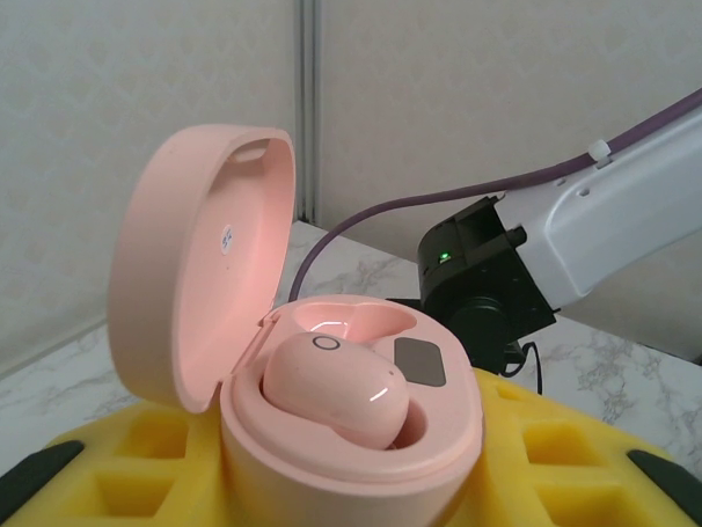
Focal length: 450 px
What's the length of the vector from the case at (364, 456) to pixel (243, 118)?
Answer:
76.3 centimeters
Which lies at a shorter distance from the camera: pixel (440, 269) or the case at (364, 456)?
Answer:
The case at (364, 456)
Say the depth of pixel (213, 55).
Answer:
65.3 centimeters
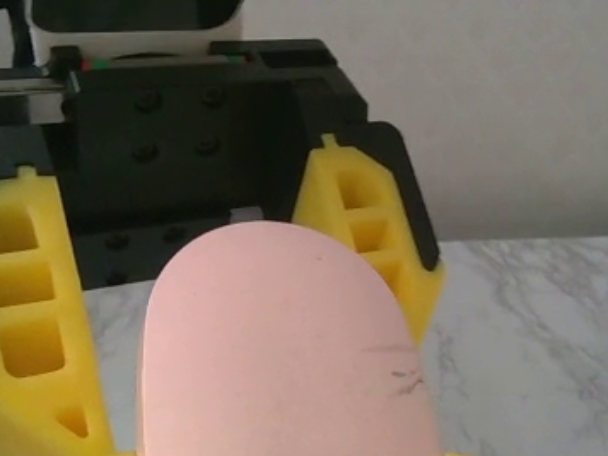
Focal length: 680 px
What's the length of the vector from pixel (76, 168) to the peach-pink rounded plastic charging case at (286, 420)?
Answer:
9.9 centimeters
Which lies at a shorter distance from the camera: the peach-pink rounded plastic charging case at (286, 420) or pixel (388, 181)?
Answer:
The peach-pink rounded plastic charging case at (286, 420)
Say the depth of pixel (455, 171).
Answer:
81.2 centimeters
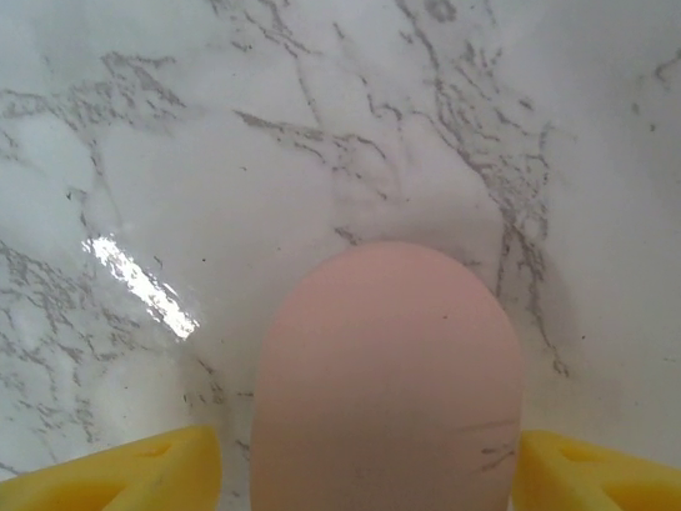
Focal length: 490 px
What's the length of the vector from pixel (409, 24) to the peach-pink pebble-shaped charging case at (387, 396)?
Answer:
6.5 centimeters
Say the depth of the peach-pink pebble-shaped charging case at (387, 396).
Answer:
7.2 centimeters
